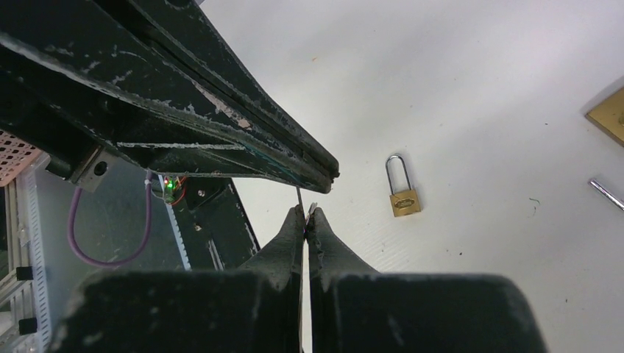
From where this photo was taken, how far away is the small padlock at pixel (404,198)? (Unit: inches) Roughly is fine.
14 in
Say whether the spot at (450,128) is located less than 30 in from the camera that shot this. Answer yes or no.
yes
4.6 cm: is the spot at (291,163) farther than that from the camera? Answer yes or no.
yes
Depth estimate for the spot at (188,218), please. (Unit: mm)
499 mm
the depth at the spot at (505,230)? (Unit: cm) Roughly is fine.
32 cm
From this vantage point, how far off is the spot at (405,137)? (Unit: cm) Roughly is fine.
39 cm
